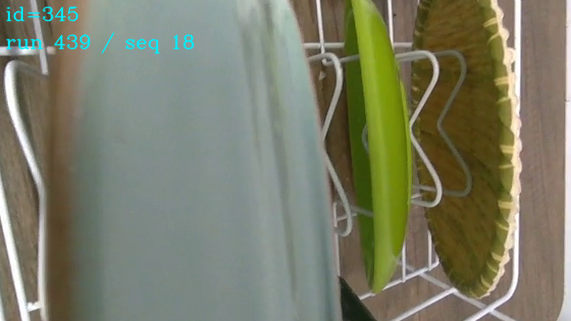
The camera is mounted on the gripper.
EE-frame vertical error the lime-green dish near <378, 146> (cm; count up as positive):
1.6
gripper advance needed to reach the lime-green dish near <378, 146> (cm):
5.6
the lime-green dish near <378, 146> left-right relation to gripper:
right
